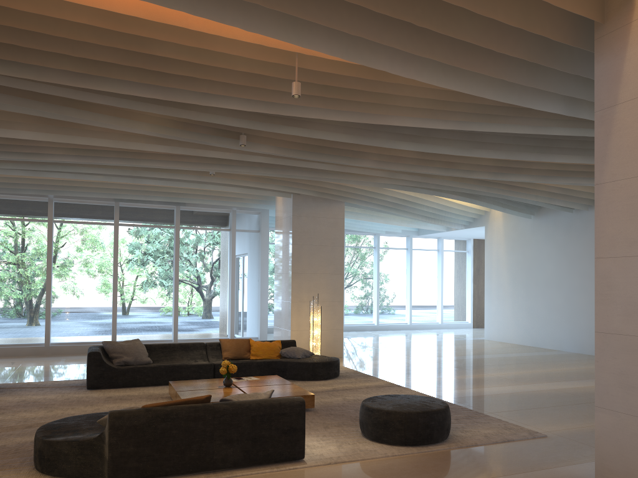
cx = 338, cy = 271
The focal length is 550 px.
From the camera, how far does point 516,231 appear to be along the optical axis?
1582 cm

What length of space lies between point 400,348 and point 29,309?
8833mm

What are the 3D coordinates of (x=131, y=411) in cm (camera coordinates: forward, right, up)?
(447, -168, -114)

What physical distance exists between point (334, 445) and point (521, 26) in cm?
418

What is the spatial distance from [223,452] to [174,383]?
328 cm

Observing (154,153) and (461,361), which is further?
(461,361)

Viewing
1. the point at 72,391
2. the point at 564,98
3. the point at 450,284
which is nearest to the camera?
the point at 564,98

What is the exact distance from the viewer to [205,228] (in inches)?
544

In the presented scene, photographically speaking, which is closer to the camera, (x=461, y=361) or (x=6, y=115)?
(x=6, y=115)

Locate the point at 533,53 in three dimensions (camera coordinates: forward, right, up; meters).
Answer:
(5.01, 1.77, 1.97)

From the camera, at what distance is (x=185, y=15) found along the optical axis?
16.3 ft

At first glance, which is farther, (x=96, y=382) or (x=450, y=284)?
(x=450, y=284)

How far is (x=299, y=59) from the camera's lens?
5.61 meters

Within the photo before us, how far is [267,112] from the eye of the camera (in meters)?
6.06

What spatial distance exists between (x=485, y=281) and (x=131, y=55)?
13.7 meters

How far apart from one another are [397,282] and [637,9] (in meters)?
16.3

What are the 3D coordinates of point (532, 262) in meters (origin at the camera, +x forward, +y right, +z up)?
(15.21, 5.35, 0.22)

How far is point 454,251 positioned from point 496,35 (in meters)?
17.1

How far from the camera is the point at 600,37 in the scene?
468cm

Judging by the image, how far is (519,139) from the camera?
790 cm

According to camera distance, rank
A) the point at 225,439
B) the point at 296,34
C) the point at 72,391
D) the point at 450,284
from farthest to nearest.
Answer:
1. the point at 450,284
2. the point at 72,391
3. the point at 225,439
4. the point at 296,34

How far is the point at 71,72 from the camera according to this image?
5.28 metres

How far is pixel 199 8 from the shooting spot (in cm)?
388
